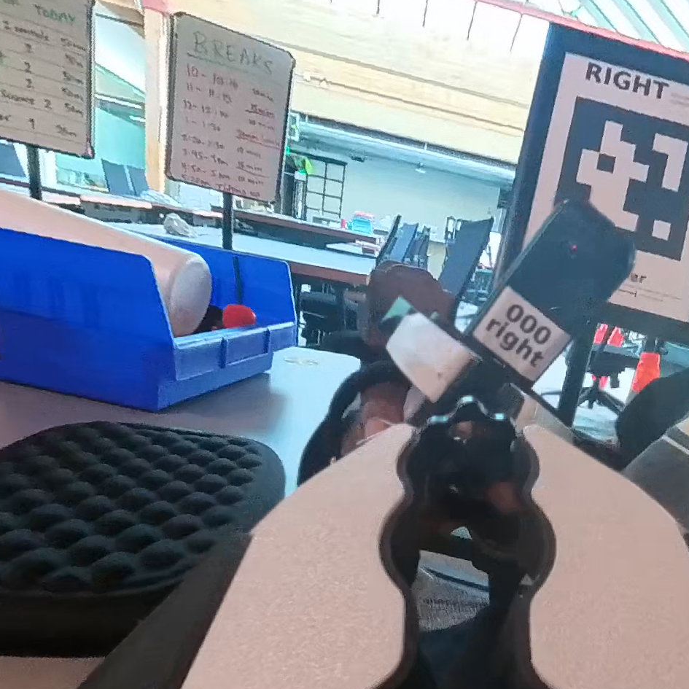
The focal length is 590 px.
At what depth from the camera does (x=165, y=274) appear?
1.743 ft

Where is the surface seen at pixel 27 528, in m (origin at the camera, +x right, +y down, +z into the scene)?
(-0.109, 0.069, 0.229)

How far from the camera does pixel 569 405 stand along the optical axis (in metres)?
0.704

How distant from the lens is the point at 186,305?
1.816 ft

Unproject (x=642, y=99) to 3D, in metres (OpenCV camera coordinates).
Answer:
(0.334, -0.264, 0.664)

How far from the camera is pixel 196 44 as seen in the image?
4.977 feet

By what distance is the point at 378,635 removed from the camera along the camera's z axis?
71 millimetres

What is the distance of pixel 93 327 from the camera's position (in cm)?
43.5

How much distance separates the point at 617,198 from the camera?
2.103 feet

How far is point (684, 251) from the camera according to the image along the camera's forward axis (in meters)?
0.617

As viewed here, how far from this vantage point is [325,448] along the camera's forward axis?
8.80 inches
